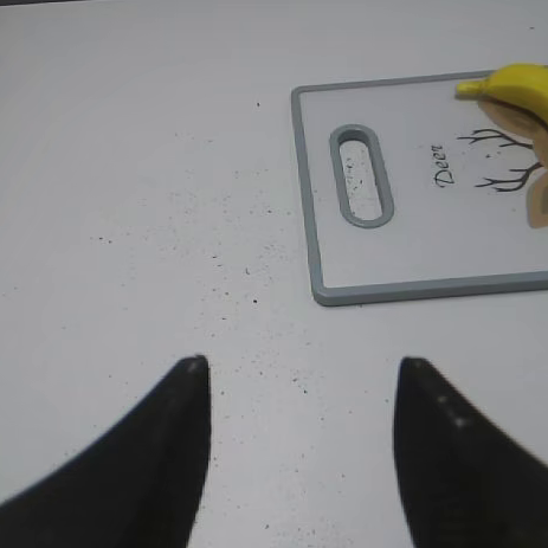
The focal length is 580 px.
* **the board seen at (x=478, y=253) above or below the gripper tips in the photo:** above
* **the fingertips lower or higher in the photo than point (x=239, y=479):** higher
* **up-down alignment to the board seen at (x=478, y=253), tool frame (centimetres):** down by 7.0
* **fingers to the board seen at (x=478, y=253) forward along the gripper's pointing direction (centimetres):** 26.7
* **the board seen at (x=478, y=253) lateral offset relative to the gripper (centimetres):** right by 12.3
